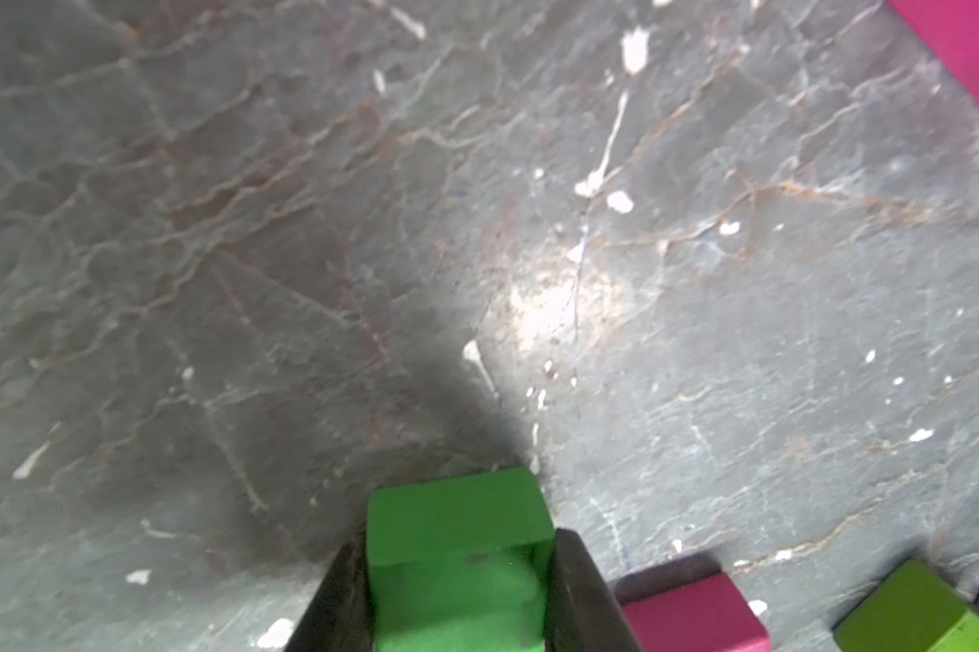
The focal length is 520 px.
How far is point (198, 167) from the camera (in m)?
0.067
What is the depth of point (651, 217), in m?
0.084
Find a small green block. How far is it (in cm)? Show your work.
Location: (454, 589)
Endpoints: (370, 597), (550, 567)
Size in pixels = sqrt((550 - 370)^2 + (597 - 567)^2) = 182 px
True size ≈ 2.8 cm
Depth = focal length * true size / size in pixels = 520 * 2.8 / 182 = 8.0 cm
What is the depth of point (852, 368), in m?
0.106
